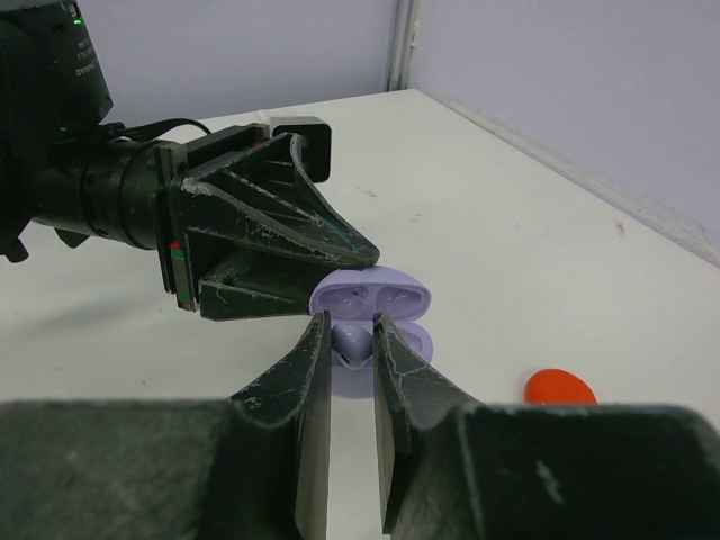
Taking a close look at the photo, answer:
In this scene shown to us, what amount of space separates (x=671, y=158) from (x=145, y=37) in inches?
25.96

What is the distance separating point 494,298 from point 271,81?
517 mm

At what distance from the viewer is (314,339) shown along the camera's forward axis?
0.115m

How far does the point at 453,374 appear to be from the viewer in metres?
0.334

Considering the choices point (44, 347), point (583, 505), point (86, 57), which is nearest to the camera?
point (583, 505)

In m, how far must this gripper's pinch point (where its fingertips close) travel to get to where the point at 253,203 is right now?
0.076

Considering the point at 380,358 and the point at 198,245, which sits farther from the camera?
the point at 198,245

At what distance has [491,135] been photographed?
0.669 meters

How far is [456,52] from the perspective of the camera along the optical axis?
68.9cm

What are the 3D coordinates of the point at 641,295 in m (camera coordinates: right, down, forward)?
(0.273, 0.023, 0.421)

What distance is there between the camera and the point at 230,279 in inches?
7.39

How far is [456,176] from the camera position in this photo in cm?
56.6

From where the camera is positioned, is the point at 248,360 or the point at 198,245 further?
the point at 248,360

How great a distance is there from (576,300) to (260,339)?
28.9 cm

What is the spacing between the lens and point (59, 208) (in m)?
0.226

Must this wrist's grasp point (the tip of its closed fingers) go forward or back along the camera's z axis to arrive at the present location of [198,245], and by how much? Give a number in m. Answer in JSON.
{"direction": "forward", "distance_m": 0.038}

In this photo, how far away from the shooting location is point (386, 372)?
93 mm

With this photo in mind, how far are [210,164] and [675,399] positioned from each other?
0.367 m

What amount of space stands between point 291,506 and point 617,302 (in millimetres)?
432

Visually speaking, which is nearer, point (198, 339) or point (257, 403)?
point (257, 403)

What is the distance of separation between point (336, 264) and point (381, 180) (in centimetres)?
38.9

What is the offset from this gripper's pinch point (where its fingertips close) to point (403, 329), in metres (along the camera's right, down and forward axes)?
(0.018, 0.005, 0.018)

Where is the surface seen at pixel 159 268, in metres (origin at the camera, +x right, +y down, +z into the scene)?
(-0.181, -0.003, 0.393)

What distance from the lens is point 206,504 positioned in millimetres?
31

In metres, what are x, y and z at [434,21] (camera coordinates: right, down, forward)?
(0.121, -0.404, 0.706)

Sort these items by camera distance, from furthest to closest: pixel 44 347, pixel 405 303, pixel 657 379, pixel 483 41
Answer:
pixel 483 41, pixel 657 379, pixel 44 347, pixel 405 303

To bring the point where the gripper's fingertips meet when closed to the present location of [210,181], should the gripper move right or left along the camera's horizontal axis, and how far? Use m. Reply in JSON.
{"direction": "left", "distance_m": 0.060}
